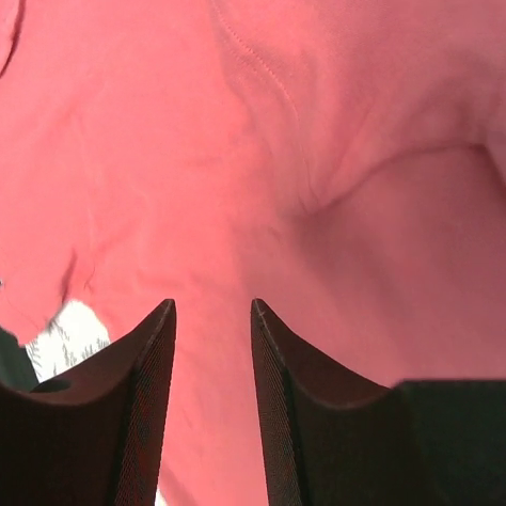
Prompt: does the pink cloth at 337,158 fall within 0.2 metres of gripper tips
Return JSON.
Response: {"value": true}

